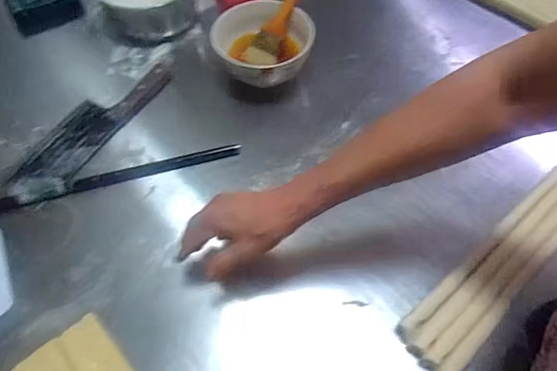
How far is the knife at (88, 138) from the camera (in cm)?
63.9
